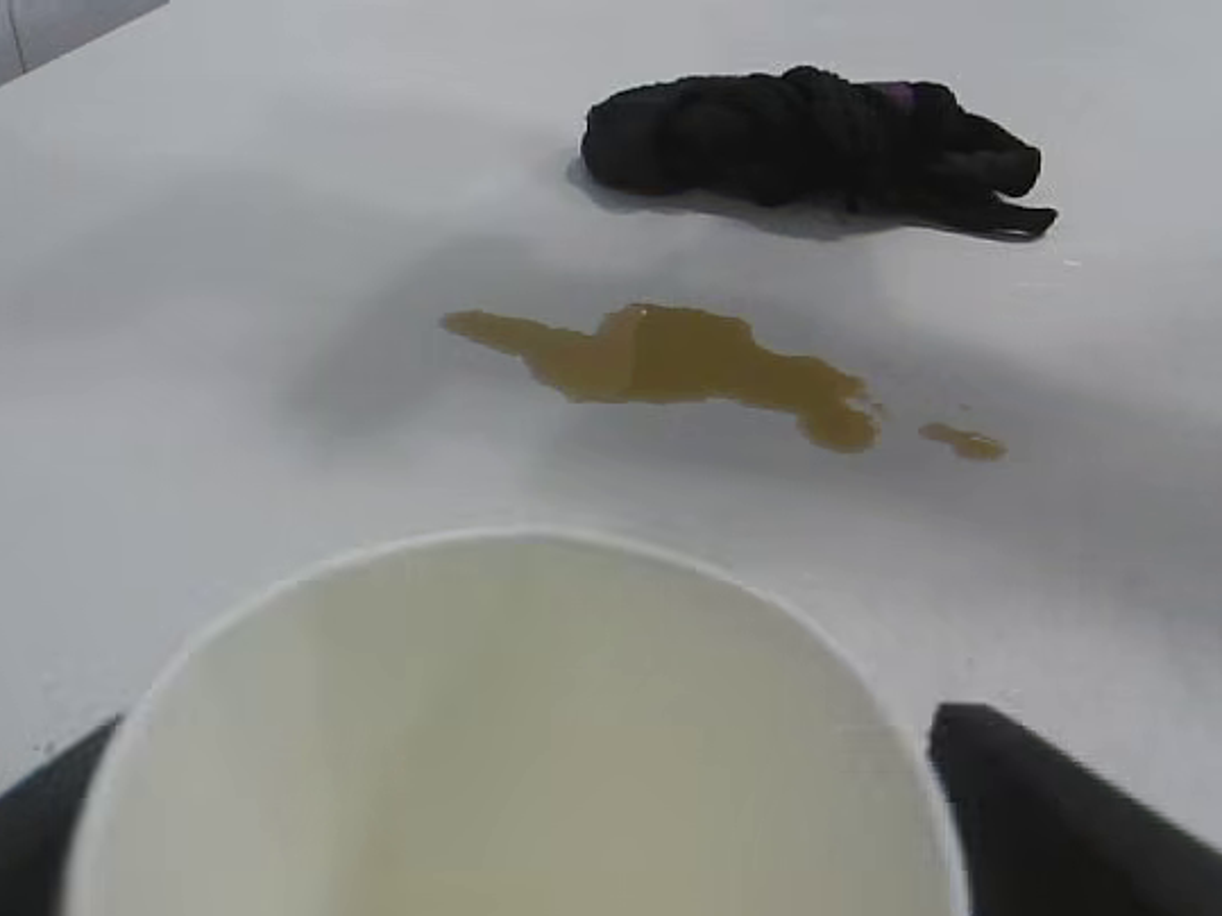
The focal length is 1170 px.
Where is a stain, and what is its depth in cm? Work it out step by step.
Pixel: (649, 352)
Edges: (446, 318), (866, 400)
Apparent size = √((866 - 446)² + (400 - 318)²) = 428 px
Actual size ≈ 11.4 cm
Distance = focal length · actual size / apparent size = 1170 · 11.4 / 428 = 31.2 cm
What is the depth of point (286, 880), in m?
0.133
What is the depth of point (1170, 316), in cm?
33.9
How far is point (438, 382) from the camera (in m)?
0.298
